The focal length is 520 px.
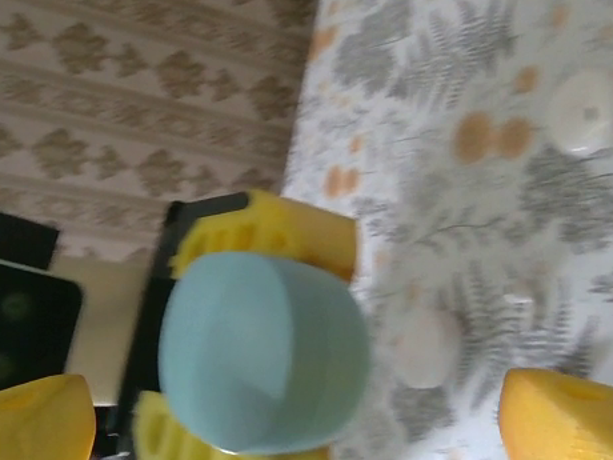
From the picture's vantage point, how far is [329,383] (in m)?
0.102

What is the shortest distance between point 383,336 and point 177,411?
1.172 ft

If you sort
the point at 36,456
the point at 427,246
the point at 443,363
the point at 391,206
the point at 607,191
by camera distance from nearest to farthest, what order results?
the point at 36,456 < the point at 607,191 < the point at 443,363 < the point at 427,246 < the point at 391,206

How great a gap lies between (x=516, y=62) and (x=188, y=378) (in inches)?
13.07

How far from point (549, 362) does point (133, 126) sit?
1.943 feet

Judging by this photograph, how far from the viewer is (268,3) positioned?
2.458ft

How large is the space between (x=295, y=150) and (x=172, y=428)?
582 millimetres

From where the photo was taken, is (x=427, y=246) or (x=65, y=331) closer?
(x=65, y=331)

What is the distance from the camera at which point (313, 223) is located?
5.32 inches

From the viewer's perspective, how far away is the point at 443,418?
0.377 m

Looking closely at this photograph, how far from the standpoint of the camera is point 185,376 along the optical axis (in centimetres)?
11.5

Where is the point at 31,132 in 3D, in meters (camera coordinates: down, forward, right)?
(-0.126, 0.656, -0.358)

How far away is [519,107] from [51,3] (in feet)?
1.941

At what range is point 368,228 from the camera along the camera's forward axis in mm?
501

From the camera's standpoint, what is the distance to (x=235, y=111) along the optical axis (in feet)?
2.483

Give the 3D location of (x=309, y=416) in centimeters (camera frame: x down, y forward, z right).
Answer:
(3.6, 10.2, 0.1)

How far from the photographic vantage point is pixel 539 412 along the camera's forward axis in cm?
8.3

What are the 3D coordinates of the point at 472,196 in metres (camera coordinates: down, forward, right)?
(-0.024, 0.380, 0.120)

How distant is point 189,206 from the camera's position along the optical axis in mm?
167

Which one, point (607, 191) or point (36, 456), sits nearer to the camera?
point (36, 456)

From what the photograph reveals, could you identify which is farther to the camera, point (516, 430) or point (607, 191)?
point (607, 191)

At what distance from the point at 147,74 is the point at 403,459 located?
56.8 centimetres

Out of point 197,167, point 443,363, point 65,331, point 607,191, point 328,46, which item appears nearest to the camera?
point 65,331
